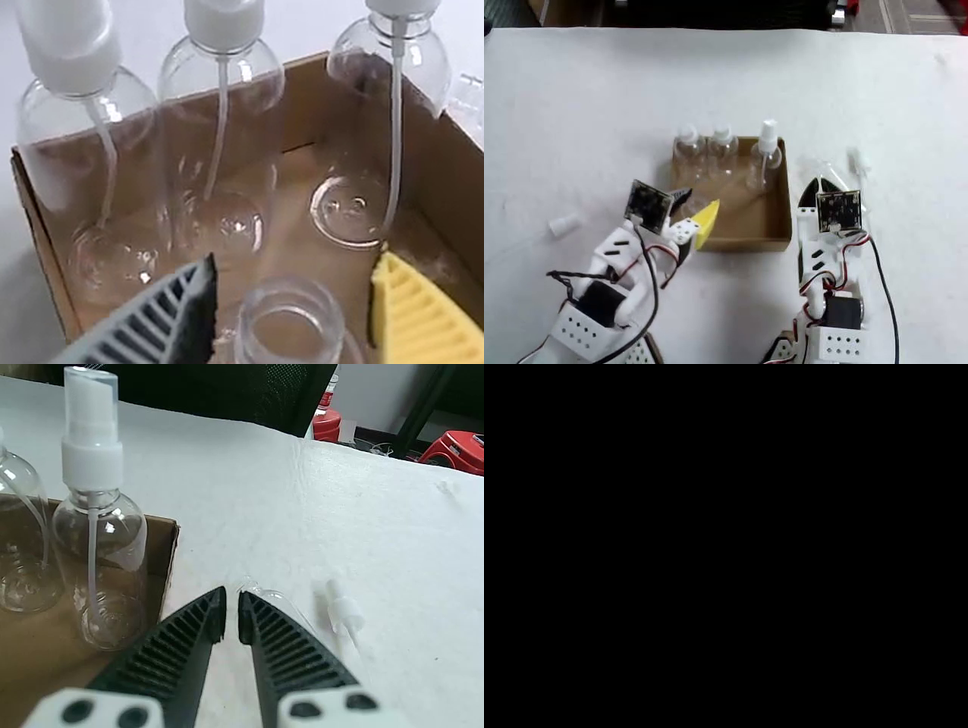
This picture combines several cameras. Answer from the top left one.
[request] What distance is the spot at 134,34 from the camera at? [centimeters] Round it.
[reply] roughly 35 cm
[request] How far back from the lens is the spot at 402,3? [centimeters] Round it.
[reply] roughly 19 cm
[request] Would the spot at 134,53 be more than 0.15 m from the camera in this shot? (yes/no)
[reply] yes
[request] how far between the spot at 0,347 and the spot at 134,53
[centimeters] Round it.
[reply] roughly 17 cm
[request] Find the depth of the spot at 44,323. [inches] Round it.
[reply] roughly 9 in
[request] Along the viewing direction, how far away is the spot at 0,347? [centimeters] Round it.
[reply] roughly 23 cm
